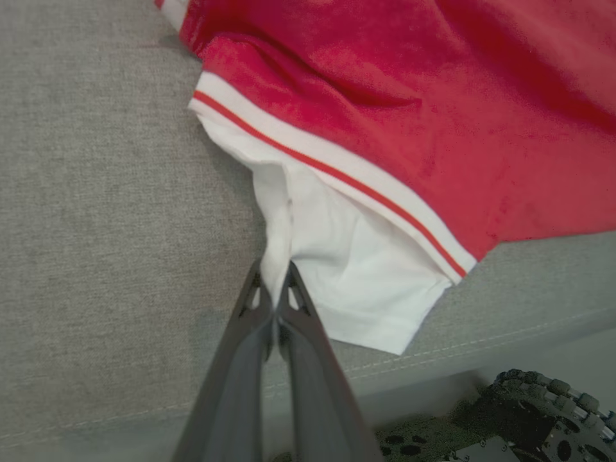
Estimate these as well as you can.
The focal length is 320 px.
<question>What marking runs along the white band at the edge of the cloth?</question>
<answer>A thin red stripe runs along the middle of the white band.</answer>
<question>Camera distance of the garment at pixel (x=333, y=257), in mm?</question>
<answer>135</answer>
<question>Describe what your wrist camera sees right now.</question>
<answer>My gripper is reaching down over a grey fabric surface and its jaws are at a fold of white cloth. The white cloth is joined to or tucked under a red garment with striped trim that stretches to the upper right. At the bottom right, past the edge of the grey surface, there are some dark perforated parts.</answer>
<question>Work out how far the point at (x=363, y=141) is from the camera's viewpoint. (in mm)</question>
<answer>139</answer>
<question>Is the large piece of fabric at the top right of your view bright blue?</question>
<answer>No, the large piece of fabric at the top right is red.</answer>
